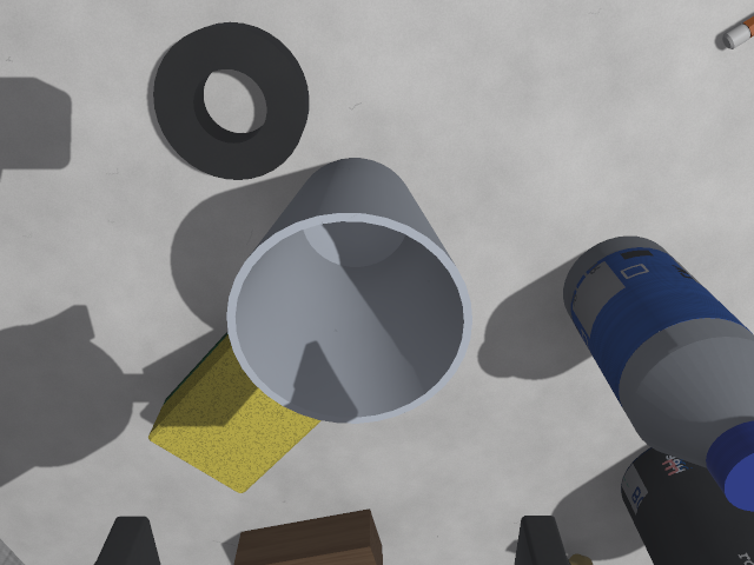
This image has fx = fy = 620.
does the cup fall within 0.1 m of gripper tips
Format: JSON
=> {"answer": false}
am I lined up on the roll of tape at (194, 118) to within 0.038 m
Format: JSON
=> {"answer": false}
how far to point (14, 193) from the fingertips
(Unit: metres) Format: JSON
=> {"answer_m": 0.26}
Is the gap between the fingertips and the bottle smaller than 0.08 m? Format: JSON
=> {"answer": false}
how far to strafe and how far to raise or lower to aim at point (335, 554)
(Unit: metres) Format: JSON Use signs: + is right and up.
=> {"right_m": -0.02, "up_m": -0.22}
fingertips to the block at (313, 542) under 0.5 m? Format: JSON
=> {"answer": true}
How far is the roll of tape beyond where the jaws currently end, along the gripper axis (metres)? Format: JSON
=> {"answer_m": 0.18}
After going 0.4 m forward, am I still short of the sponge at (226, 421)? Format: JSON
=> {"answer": false}
